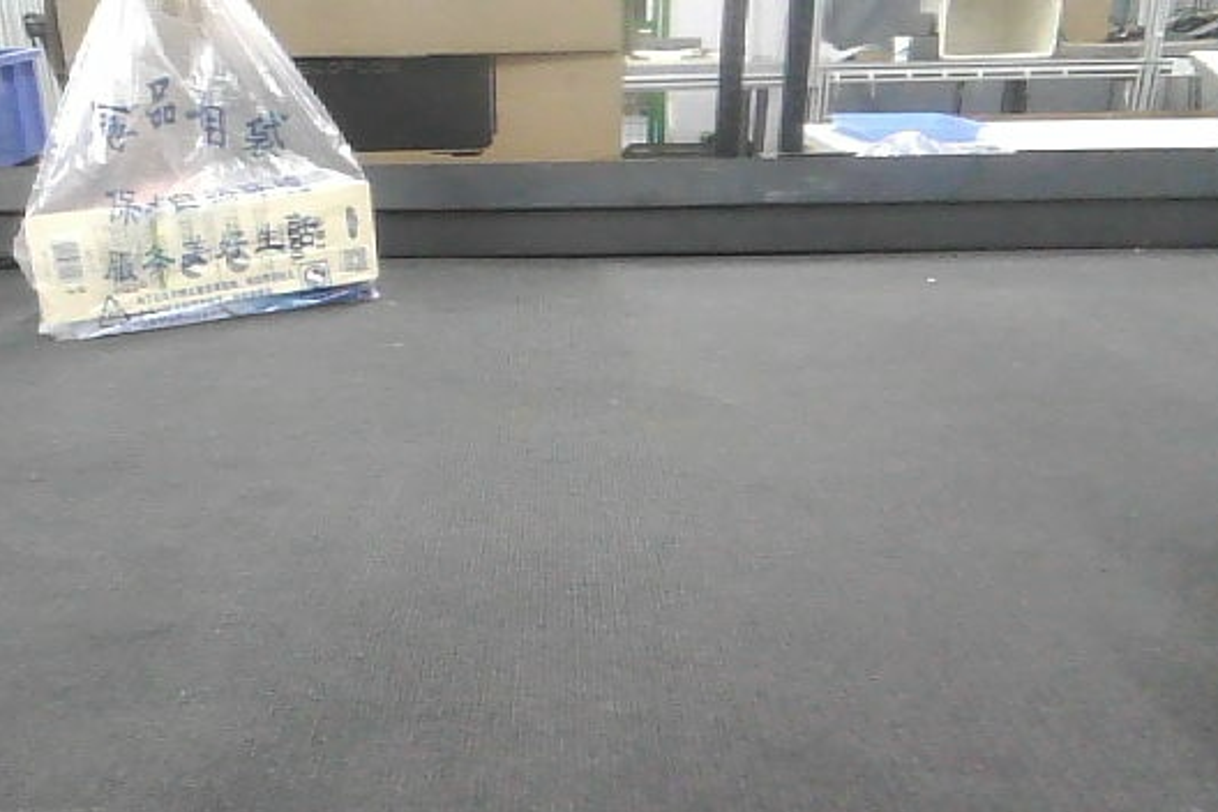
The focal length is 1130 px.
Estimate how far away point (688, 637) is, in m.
0.383
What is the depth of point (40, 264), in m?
0.749
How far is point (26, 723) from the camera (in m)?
0.341
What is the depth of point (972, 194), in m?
0.956
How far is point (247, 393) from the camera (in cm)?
65.0
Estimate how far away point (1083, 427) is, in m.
0.565
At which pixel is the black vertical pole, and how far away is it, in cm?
(730, 42), 197.3 cm
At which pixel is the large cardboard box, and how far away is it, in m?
(557, 65), 0.977 m
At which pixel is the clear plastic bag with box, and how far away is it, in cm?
(160, 197), 76.7 cm
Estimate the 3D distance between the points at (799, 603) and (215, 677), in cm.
20.2
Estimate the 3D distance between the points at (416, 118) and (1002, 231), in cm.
51.6
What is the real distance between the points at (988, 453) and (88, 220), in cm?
57.6
